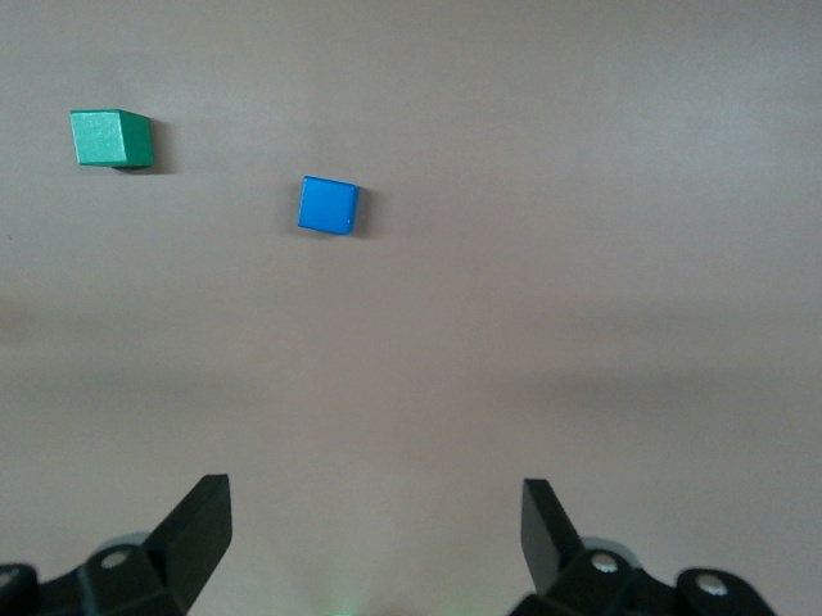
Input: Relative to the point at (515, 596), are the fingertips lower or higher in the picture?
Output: higher
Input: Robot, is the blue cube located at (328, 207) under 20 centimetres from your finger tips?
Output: no
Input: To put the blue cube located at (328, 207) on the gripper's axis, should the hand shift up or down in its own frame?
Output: up
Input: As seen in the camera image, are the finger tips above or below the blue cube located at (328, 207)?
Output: below
